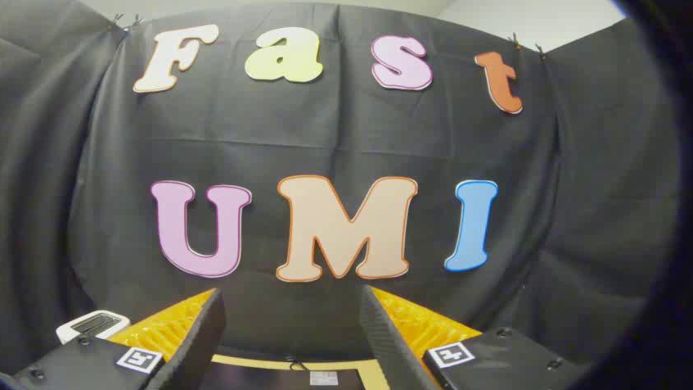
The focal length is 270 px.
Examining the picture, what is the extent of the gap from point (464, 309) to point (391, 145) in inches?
24.52

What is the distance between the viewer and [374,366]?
2.136 feet

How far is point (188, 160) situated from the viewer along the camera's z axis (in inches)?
24.66

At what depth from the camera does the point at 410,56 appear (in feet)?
2.465

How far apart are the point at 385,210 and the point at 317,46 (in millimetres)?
590

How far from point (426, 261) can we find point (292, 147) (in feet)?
1.655

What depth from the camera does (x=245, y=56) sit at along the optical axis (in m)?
0.669

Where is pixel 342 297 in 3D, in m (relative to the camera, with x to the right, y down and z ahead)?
(-0.001, 0.309, 0.666)

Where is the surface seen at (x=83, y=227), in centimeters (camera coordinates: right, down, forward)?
(-83.3, 13.5, 54.3)

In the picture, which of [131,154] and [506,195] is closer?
[131,154]

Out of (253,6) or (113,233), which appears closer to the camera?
(113,233)

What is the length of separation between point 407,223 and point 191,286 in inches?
24.50

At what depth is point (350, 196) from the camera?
67.6 centimetres

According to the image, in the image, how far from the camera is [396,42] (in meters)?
0.747

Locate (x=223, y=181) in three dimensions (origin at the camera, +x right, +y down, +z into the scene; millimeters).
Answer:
(-313, -39, 635)

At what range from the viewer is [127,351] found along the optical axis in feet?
0.168

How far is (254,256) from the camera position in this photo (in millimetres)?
637

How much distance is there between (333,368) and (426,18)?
1.405 metres

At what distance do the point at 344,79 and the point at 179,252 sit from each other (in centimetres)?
73.1

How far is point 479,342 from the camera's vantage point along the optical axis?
0.243 feet
